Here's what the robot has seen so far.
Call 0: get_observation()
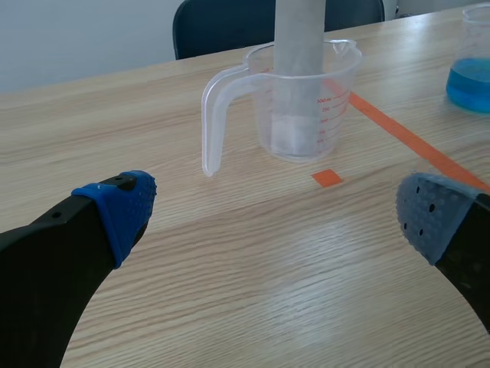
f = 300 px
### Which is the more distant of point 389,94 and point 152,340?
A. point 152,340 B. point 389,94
B.

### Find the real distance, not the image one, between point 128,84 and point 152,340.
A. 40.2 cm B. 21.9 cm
A.

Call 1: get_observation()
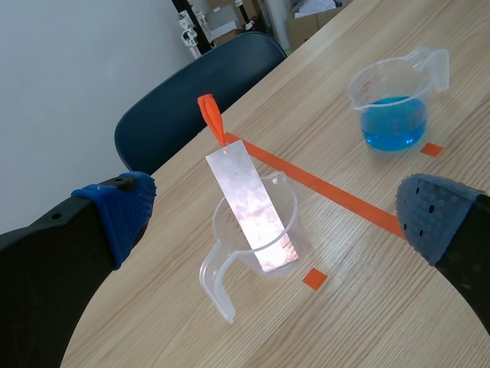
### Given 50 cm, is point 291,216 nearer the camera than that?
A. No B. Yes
B.

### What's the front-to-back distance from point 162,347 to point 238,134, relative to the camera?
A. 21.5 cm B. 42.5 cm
A.

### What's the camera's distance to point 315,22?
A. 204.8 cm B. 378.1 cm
A.

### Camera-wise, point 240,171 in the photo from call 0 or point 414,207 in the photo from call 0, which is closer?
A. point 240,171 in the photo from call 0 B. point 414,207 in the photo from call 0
B.

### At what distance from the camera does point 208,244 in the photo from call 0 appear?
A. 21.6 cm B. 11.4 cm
A.

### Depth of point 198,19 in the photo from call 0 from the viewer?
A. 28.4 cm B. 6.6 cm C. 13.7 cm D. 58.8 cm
D.

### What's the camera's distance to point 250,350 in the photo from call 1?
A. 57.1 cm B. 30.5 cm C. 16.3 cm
B.

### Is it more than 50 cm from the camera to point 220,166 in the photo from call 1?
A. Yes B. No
B.

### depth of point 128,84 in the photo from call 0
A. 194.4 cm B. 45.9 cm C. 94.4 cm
B.

